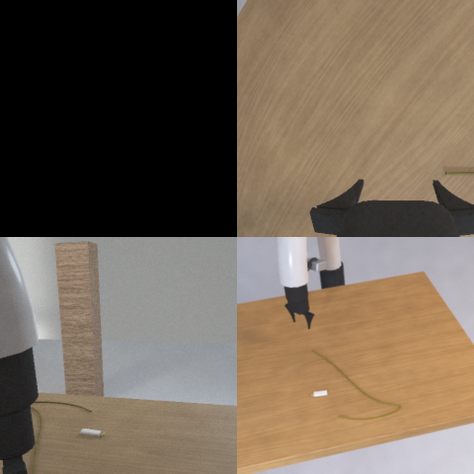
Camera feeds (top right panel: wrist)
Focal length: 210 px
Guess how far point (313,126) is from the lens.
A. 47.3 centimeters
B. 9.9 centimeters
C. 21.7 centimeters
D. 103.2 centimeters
C
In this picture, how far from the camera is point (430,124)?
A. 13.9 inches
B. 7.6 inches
B
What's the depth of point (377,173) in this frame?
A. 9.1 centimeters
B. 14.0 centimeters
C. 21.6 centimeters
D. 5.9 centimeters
C
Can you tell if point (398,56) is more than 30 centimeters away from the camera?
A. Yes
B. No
B
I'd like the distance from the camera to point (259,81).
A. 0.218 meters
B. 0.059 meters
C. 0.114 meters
A
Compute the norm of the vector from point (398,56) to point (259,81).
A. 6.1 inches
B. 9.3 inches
A
